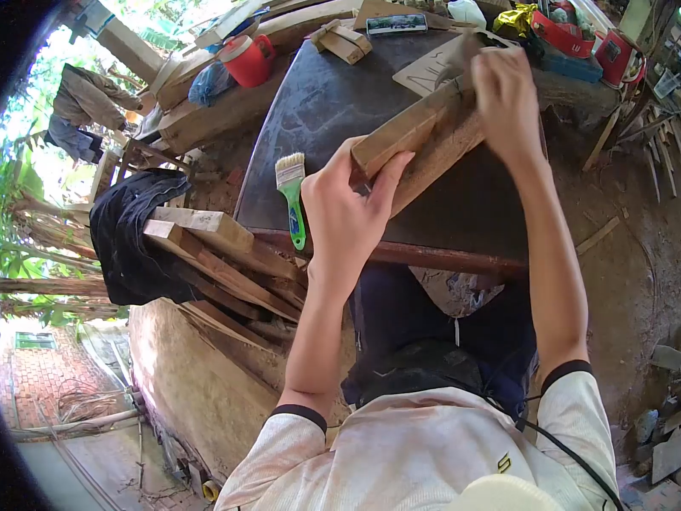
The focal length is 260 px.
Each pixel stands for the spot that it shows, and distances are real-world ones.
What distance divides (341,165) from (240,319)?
0.846 metres

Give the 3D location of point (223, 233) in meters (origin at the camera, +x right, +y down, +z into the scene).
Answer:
(-0.218, -0.041, 0.449)

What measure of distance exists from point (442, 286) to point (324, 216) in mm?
964

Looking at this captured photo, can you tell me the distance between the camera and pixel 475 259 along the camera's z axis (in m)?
0.385

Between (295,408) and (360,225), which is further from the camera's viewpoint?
(295,408)

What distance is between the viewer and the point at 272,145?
0.543 meters

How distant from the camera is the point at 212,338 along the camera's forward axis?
1.269m

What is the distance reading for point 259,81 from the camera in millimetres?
939

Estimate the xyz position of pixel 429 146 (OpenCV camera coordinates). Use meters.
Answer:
(0.097, -0.124, 0.264)

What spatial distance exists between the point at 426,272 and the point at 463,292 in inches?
7.28

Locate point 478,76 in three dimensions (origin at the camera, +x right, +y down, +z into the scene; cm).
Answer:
(12.9, -18.1, 18.8)

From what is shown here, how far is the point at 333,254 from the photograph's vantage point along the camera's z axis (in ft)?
0.805

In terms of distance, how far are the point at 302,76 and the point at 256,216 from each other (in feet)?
1.279

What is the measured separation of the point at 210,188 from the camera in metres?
1.573

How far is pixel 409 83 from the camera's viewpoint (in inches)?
18.04

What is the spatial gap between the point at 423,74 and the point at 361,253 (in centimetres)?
47.0

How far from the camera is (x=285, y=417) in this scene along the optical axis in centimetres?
30.3

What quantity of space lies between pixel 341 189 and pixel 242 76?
104.1 cm

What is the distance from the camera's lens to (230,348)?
127.7 cm
